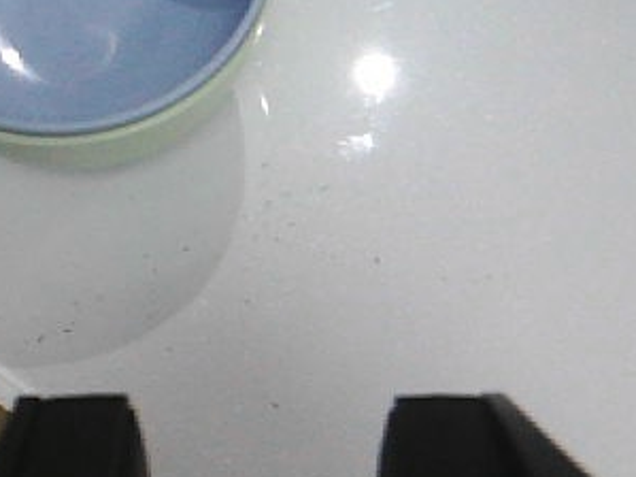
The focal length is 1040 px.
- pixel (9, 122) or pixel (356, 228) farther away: Pixel (356, 228).
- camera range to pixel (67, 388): 13.2in.
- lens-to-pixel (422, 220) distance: 14.5in.
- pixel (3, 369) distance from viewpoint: 13.3in.
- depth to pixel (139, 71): 14.4in.
